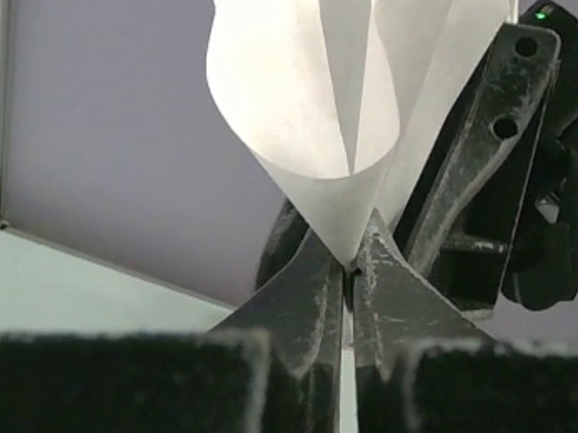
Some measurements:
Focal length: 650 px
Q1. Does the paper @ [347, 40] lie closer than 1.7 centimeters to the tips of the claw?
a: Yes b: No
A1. b

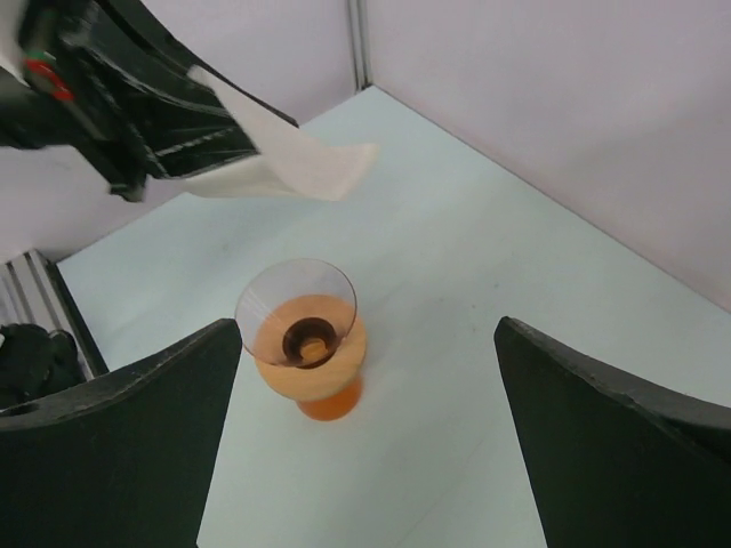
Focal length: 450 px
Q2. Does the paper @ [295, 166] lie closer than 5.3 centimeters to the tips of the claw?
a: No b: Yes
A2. a

